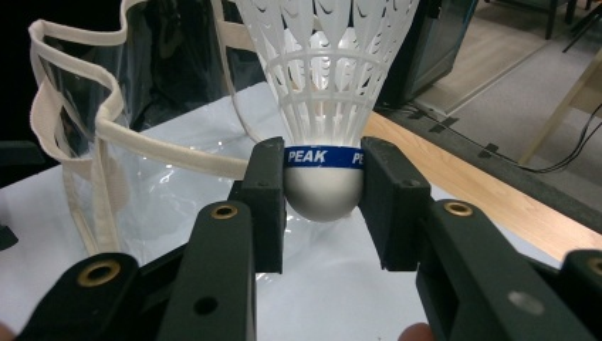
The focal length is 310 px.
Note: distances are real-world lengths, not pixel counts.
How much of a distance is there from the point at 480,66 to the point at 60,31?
2.559 meters

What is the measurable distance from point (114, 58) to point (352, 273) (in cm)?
30.7

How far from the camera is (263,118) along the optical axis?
47.7 cm

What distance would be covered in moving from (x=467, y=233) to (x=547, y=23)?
3.608 meters

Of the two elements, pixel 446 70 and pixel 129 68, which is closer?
pixel 129 68

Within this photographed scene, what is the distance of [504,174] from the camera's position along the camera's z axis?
4.719 ft

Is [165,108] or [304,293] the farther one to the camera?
[165,108]

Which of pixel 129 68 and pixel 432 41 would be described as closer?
pixel 129 68

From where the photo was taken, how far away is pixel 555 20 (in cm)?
289.1

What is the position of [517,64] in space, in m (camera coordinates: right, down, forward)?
(1.595, -0.776, 2.251)

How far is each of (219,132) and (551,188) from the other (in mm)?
1558

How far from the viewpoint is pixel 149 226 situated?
350mm

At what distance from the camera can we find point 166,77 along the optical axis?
1.209 feet

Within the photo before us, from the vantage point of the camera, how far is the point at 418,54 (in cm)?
149.1

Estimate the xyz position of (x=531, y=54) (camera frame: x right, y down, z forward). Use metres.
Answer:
(1.793, -0.896, 2.375)

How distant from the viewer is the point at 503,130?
168.3cm

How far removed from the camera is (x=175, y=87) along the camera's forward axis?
0.385 meters
